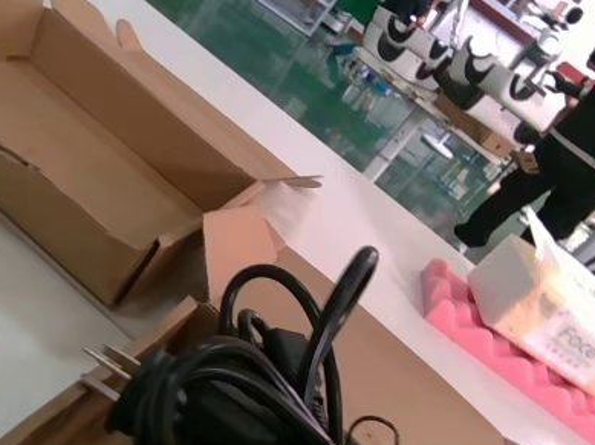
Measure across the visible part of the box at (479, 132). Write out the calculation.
Real size ~ 26.9 cm
Edges: (435, 102), (509, 153)
Size in the image = sqrt((509 - 435)**2 + (153 - 102)**2) = 90 px
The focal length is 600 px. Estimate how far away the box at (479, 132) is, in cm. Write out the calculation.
Depth = focal length * real size / size in the image = 600 * 26.9 / 90 = 179.3 cm
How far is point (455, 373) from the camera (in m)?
0.53
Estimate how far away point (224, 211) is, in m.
0.38
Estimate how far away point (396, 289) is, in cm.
60.0
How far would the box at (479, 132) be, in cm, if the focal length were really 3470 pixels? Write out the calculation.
Depth = focal length * real size / size in the image = 3470 * 26.9 / 90 = 1037.1 cm
